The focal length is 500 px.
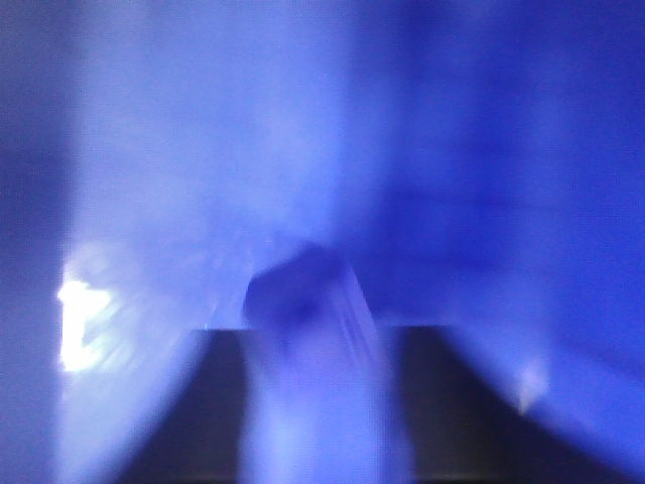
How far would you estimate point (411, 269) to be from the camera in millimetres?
219

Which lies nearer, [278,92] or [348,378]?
[348,378]

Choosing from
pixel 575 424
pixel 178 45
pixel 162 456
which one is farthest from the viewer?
pixel 178 45

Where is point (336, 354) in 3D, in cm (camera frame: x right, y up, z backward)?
(0.5, -4.2, -16.1)

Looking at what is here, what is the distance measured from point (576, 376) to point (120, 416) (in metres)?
0.191

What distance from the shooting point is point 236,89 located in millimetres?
222

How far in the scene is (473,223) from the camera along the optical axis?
0.220 meters

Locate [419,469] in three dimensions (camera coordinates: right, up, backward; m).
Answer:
(0.016, -0.040, -0.083)

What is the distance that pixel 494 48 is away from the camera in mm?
231

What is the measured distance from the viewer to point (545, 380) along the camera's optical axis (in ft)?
0.809

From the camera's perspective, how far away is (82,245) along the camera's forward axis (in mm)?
219

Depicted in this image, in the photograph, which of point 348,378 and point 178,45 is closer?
point 348,378

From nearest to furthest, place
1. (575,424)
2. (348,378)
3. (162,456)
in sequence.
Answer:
(162,456)
(348,378)
(575,424)

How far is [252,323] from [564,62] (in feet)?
0.606

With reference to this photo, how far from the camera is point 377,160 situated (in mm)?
227

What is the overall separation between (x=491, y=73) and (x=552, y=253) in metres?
0.087

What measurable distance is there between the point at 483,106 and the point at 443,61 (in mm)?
28

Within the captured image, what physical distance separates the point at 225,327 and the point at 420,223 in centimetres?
9.7

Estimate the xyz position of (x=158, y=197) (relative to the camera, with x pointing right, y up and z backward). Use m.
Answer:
(-0.070, 0.012, -0.216)

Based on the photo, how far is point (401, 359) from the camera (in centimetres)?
10.4

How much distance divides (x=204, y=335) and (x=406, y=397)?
11.1 cm

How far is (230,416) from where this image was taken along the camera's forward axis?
8.3 centimetres

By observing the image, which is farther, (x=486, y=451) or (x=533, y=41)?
(x=533, y=41)
